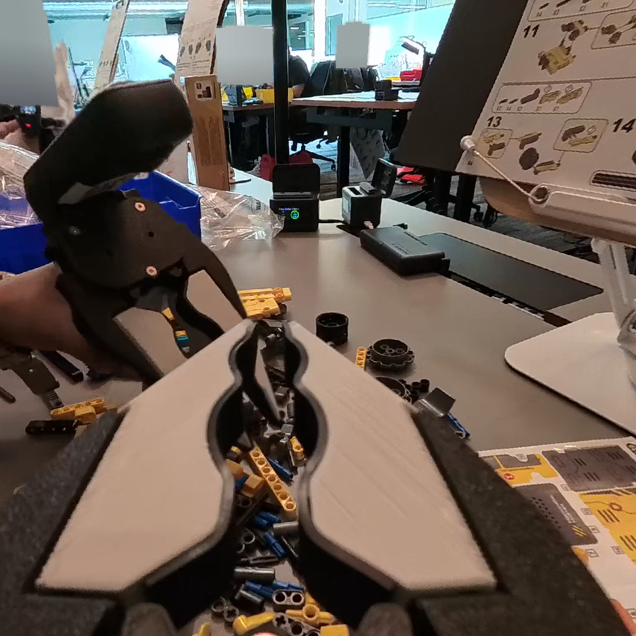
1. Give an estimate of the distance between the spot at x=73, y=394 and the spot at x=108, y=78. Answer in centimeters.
About 219.2 cm, straight-line.
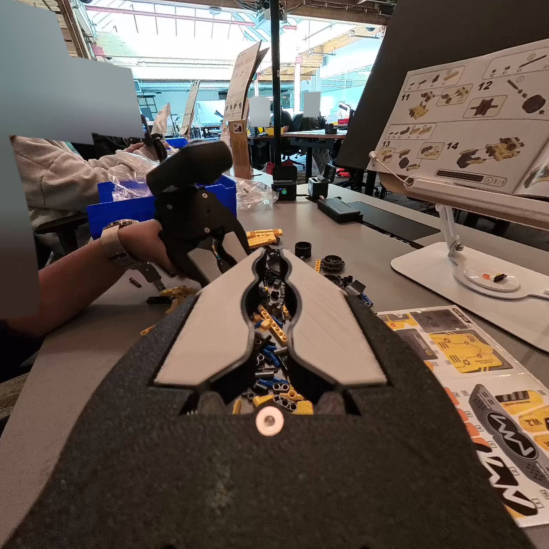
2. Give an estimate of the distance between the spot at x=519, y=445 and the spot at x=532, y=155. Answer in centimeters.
About 24.7 cm, straight-line.
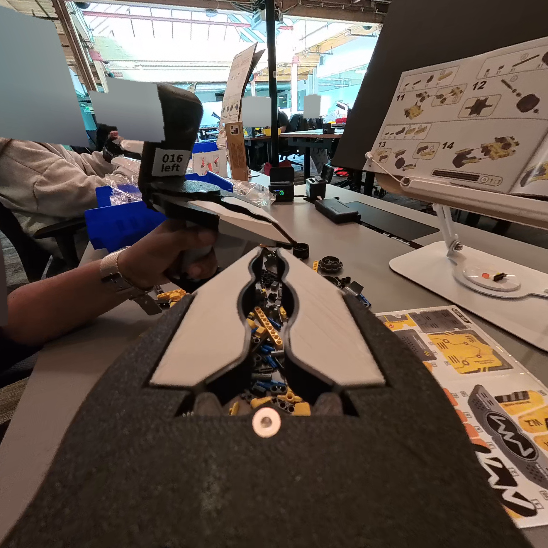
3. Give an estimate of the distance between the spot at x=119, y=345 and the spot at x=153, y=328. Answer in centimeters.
About 26.2 cm, straight-line.
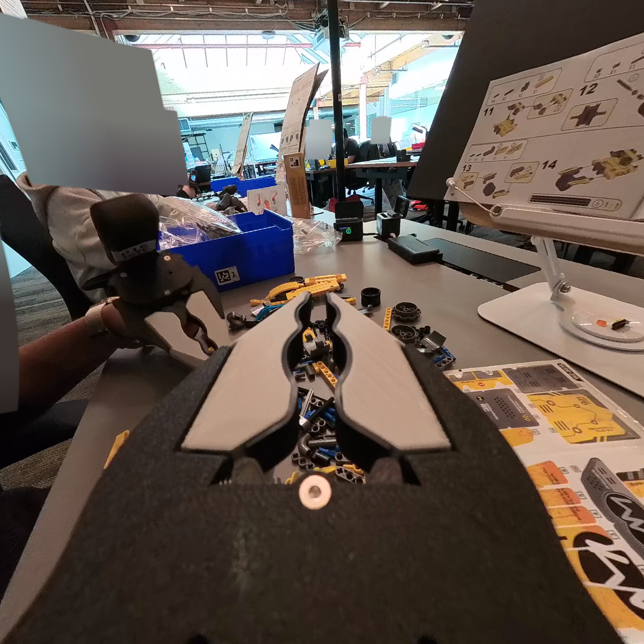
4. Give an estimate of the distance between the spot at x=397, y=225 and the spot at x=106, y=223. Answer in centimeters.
About 62.9 cm, straight-line.
